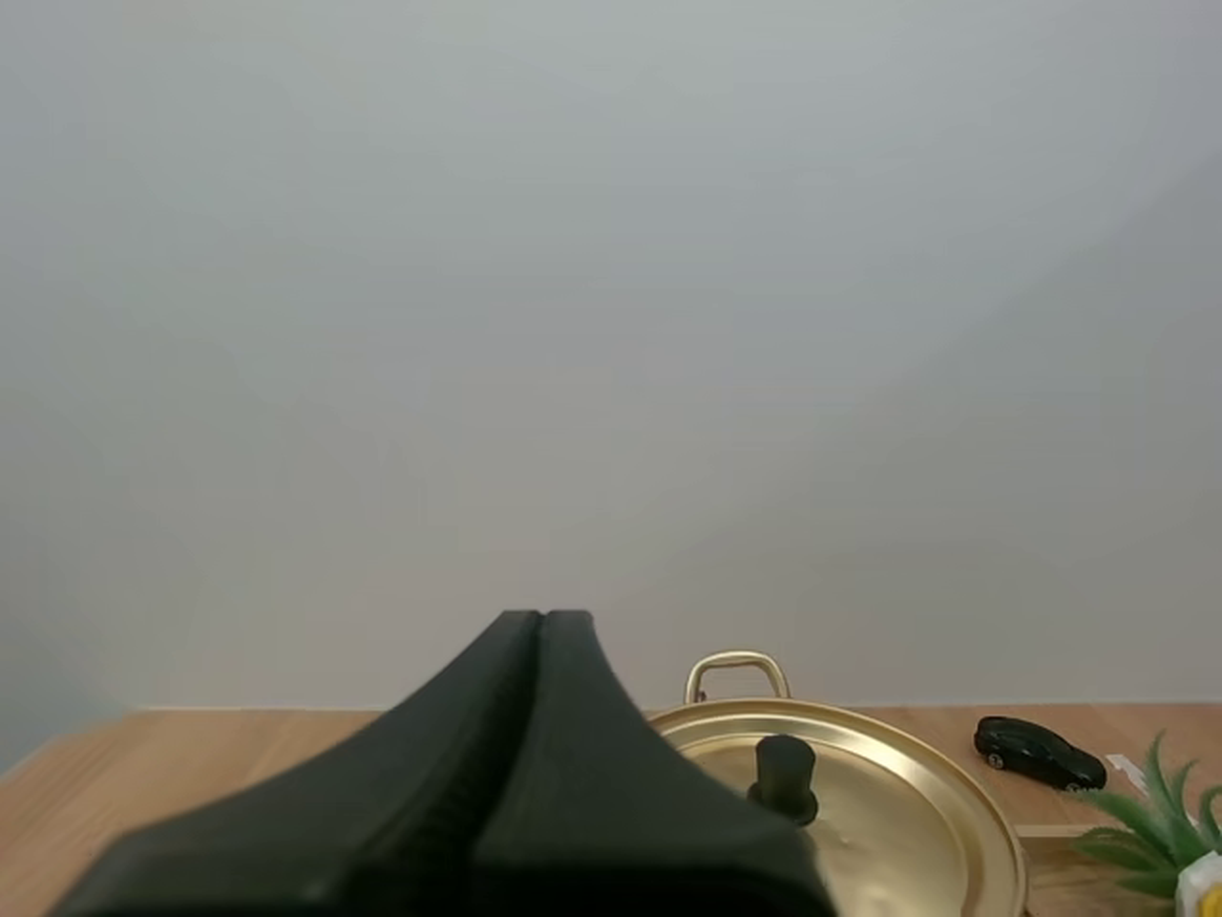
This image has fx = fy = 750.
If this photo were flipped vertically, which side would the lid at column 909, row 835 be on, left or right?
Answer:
right
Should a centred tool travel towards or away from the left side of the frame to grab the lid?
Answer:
away from
